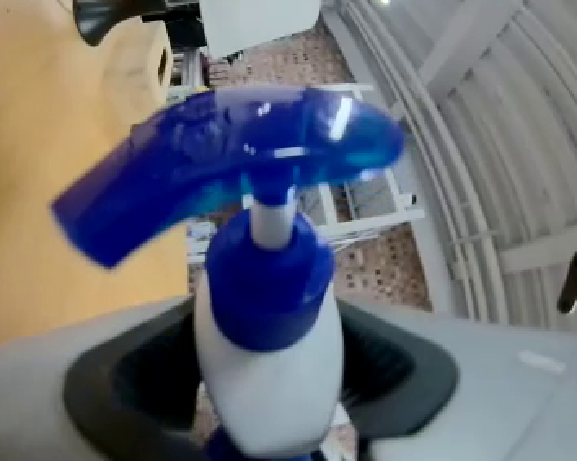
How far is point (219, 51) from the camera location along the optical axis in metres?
0.29

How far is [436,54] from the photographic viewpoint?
1.50m

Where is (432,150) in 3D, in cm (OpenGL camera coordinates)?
(122.9, 61.6, -188.7)

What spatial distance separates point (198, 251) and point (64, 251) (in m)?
0.92

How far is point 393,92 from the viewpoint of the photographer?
7.056ft

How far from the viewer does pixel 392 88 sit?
2.12 metres

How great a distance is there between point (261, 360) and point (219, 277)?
0.03 meters

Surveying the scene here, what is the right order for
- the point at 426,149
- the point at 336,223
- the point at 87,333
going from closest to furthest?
the point at 87,333, the point at 336,223, the point at 426,149

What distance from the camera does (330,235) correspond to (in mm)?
1230

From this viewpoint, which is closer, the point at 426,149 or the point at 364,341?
the point at 364,341

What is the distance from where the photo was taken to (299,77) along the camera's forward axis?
217.7cm

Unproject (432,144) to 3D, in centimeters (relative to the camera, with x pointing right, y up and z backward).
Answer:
(122.9, 66.8, -187.0)

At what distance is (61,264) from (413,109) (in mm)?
2444

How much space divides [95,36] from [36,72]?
149 millimetres

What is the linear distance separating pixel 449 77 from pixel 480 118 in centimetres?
42.3

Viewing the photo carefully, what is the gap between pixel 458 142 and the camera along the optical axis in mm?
1961

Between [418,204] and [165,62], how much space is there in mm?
2220

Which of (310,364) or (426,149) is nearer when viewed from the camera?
(310,364)

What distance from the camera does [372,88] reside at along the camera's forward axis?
1506 millimetres

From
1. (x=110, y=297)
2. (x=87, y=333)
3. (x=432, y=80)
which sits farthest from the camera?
(x=432, y=80)

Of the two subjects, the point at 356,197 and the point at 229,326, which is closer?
the point at 229,326

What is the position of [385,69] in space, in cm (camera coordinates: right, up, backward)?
(102.1, 154.3, -206.7)

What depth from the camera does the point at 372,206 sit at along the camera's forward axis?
65.33 inches
